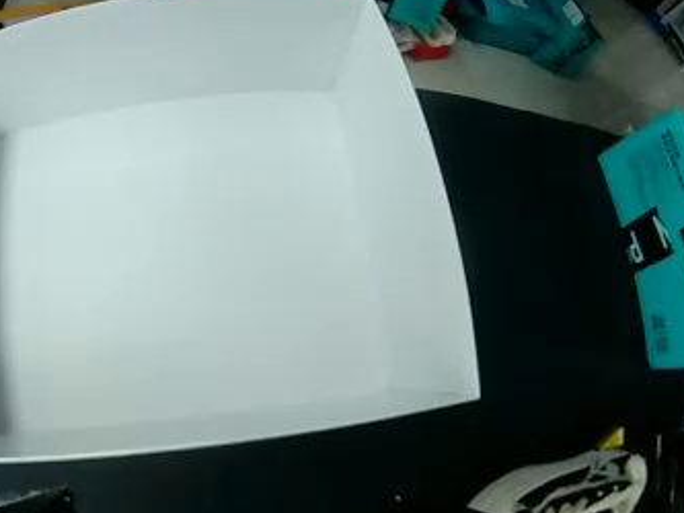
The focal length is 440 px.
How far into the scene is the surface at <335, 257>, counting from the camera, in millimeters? 371 millimeters.
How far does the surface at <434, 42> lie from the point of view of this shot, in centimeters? 126.2 centimeters.
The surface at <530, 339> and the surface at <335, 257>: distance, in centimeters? 21.7 centimeters.
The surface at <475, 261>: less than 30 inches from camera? Yes.
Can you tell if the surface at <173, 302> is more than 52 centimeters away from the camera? No.
